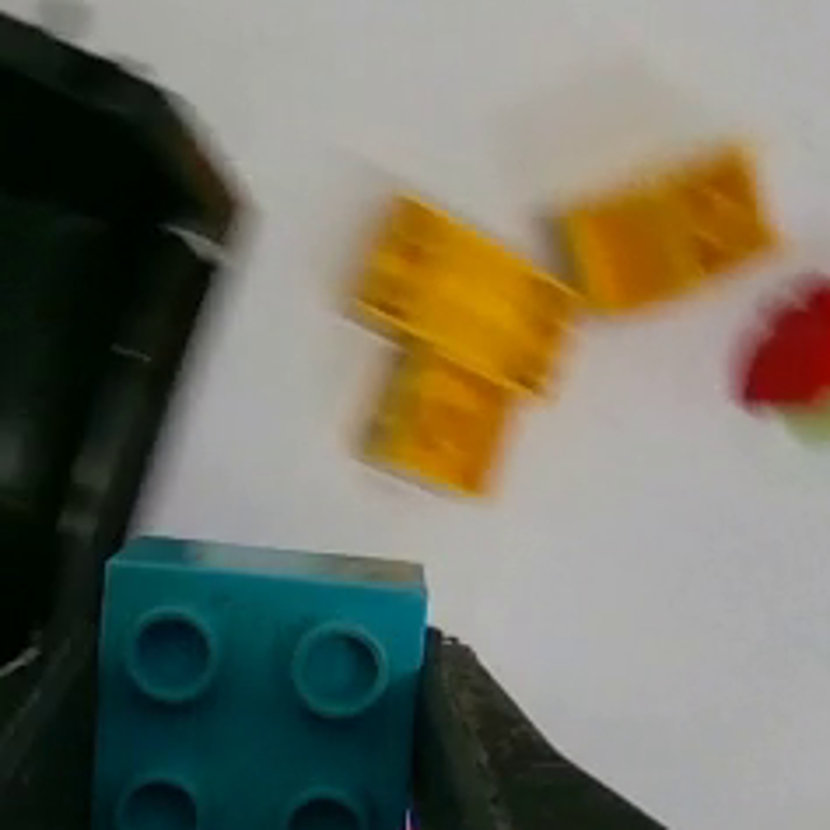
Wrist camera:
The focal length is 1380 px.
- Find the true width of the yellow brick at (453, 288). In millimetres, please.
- 34 mm
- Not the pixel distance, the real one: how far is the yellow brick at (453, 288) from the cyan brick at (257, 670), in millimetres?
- 234 mm
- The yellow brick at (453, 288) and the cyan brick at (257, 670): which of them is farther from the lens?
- the yellow brick
